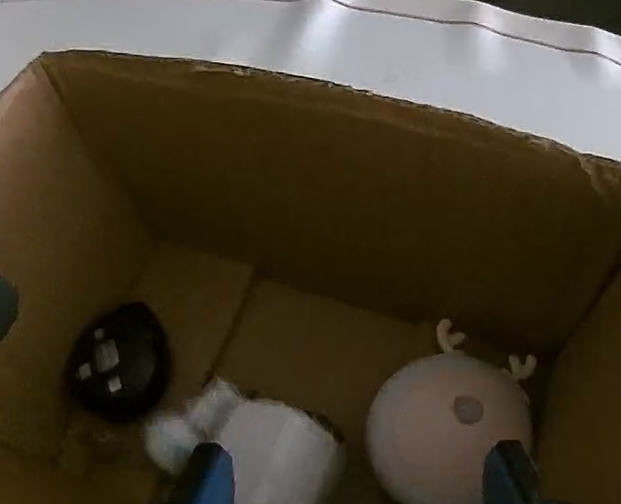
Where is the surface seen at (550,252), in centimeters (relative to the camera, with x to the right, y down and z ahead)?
(8.1, -0.1, 18.1)

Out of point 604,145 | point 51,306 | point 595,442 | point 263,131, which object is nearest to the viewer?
point 595,442

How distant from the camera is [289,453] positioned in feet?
0.69

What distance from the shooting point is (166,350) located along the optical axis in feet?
0.88

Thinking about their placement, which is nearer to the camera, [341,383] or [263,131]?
[263,131]

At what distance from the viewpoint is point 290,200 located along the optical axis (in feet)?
0.73

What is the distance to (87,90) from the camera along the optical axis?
0.21m

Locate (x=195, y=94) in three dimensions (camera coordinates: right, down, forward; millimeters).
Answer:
(-40, -55, 189)

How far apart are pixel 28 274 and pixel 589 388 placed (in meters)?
0.23

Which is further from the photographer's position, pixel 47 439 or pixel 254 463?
pixel 47 439

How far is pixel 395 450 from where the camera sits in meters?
0.21

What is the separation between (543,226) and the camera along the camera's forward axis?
0.17 meters

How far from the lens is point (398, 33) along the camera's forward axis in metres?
0.41

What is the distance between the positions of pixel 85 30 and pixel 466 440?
1.571 feet

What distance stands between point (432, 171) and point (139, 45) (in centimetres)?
36.5

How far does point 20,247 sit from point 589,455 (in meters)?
0.23

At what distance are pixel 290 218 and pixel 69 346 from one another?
0.13 meters

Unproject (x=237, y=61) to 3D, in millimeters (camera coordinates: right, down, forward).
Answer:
(-57, -146, 417)

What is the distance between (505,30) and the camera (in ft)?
1.32

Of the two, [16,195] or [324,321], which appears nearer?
[16,195]

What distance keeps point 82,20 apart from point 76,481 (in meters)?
0.43

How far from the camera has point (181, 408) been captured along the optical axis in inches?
10.48

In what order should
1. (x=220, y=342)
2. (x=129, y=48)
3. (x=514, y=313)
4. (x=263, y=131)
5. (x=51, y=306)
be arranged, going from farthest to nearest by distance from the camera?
(x=129, y=48), (x=220, y=342), (x=51, y=306), (x=514, y=313), (x=263, y=131)
